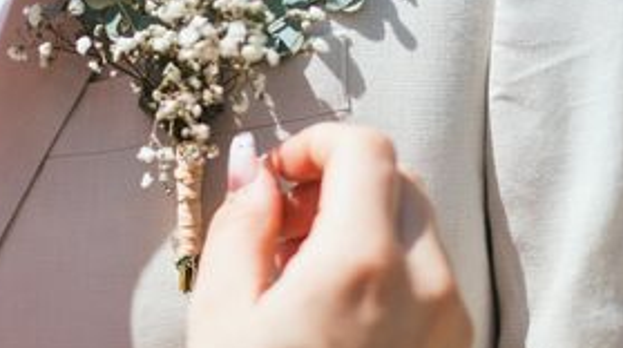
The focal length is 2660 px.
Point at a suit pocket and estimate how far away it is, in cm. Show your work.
Location: (269, 117)
Edges: (56, 137), (347, 85)
Size in the image = sqrt((347 - 56)^2 + (137 - 85)^2) = 296 px
Real size ≈ 11.0 cm
Distance from the camera = focal length * real size / size in the image = 2660 * 11.0 / 296 = 98.9 cm
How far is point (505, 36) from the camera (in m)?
0.96
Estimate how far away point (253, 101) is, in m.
0.99
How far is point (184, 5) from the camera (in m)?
0.98
